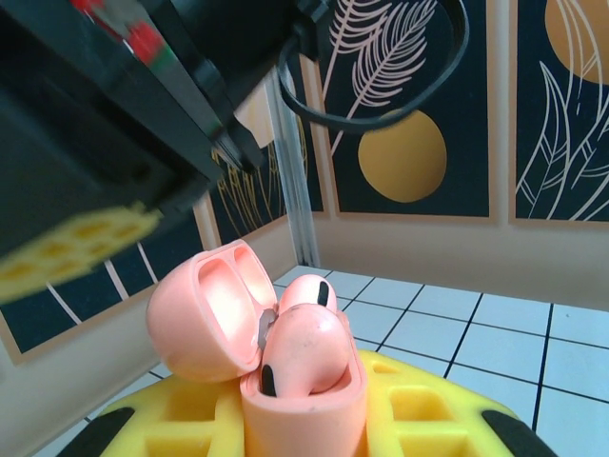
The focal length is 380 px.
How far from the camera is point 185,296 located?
0.202 feet

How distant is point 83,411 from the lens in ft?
1.71

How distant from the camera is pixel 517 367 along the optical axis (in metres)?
0.47

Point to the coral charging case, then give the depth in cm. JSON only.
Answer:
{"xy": [302, 419], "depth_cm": 5.5}

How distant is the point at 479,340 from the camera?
525mm

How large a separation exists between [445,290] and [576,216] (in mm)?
232

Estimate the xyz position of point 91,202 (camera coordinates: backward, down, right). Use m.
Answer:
(-0.087, -0.007, -0.049)

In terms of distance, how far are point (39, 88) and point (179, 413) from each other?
0.249 ft

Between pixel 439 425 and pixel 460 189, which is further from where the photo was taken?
pixel 460 189

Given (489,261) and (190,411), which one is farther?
(489,261)

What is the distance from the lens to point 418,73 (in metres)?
0.65

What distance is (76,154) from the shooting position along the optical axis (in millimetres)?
85

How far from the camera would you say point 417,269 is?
778 millimetres

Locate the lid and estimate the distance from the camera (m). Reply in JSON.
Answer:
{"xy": [201, 313], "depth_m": 0.060}

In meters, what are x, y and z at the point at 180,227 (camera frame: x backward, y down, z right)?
(-0.654, -0.006, -0.213)

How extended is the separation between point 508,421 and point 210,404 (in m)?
0.05

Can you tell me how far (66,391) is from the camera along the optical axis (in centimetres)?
51.5

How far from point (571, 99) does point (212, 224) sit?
0.61m

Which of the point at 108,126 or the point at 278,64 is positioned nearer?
the point at 108,126
